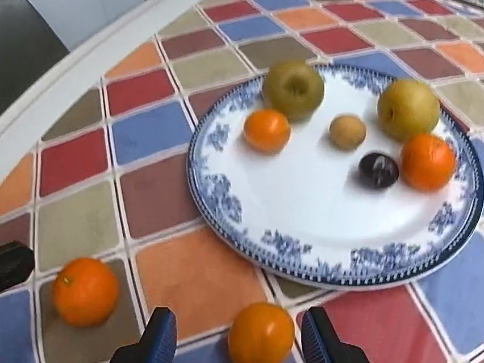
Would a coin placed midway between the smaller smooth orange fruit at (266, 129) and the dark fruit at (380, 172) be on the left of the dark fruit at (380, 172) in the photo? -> yes
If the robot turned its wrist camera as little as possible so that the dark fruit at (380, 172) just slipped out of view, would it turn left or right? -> left
